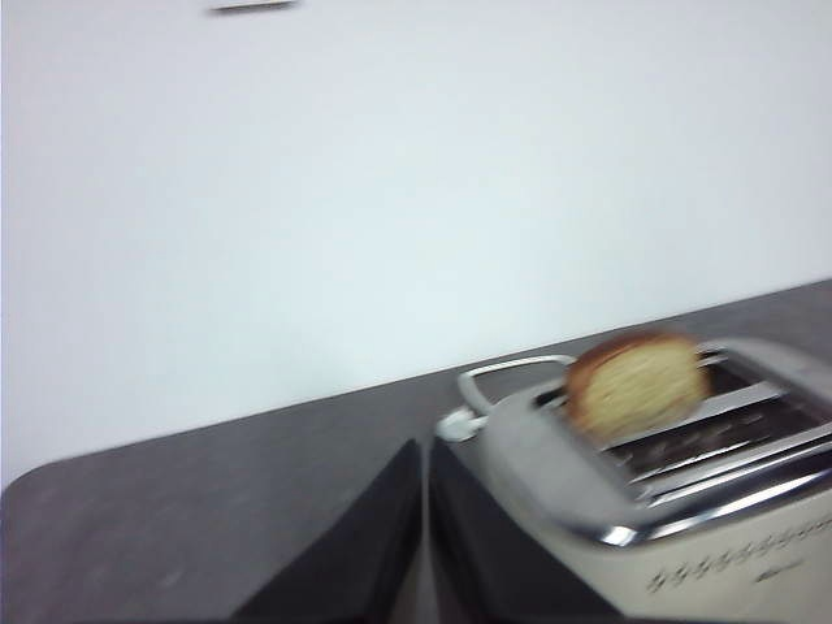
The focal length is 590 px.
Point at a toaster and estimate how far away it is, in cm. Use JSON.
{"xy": [697, 516], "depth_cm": 30.7}
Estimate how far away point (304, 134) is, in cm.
67.6
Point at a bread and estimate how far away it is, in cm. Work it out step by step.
Location: (640, 382)
Opposite edges: (566, 403), (696, 364)
Apparent span = sqrt((696 - 566)^2 + (403 - 364)^2) = 136 px
True span: about 9.4 cm
Distance from the camera = focal length * true span / apparent span = 590 * 9.4 / 136 = 40.8 cm
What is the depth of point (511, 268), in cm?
81.5
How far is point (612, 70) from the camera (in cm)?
75.8
